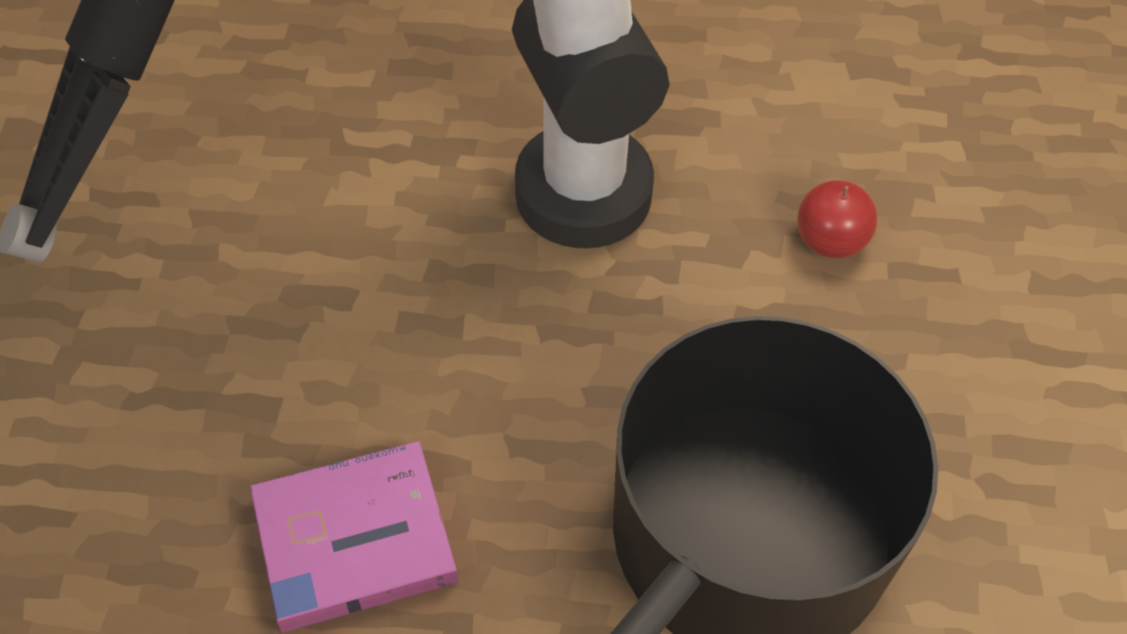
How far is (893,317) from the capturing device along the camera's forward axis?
100.6cm

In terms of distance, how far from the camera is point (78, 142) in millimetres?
818

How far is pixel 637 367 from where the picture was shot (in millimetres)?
977

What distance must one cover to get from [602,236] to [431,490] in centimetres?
25.7

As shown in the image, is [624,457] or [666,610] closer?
[666,610]

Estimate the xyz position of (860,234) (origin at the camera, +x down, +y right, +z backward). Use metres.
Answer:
(-0.064, 0.228, -0.999)

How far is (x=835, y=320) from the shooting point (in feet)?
3.29

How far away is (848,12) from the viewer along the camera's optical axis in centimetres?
119.9

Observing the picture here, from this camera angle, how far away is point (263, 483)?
894 millimetres

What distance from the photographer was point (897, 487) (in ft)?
2.88

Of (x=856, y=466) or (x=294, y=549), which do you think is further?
(x=856, y=466)

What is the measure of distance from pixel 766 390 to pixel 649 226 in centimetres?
19.1

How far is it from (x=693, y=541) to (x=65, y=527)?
43.4cm

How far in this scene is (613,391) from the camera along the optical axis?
965mm

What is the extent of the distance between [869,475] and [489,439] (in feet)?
0.90

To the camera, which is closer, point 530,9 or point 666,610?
point 666,610

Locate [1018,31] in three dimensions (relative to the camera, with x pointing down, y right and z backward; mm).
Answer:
(-261, 417, -1188)
